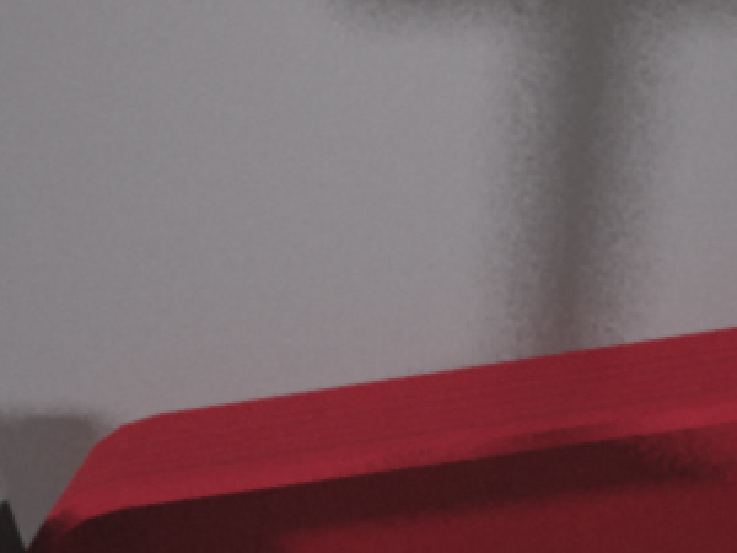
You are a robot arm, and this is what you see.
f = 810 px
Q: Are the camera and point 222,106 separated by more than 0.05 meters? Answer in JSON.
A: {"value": true}
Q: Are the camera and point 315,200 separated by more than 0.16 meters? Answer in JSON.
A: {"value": false}
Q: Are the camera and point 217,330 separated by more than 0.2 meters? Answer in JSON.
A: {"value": false}
